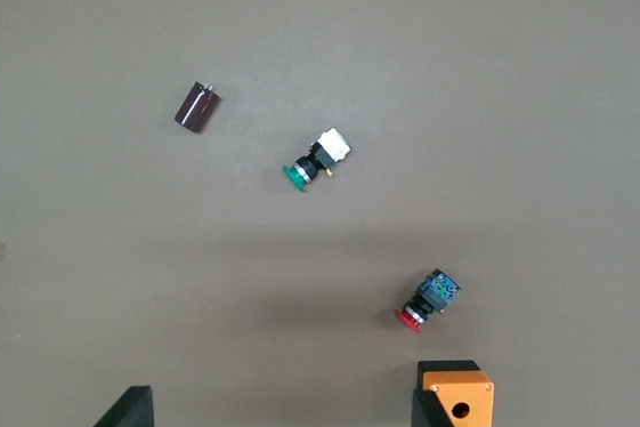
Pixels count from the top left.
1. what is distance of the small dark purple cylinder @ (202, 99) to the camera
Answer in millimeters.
~503 mm.
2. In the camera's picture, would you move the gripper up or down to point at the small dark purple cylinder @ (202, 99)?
Up.
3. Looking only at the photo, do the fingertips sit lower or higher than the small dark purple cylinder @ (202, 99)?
Lower.
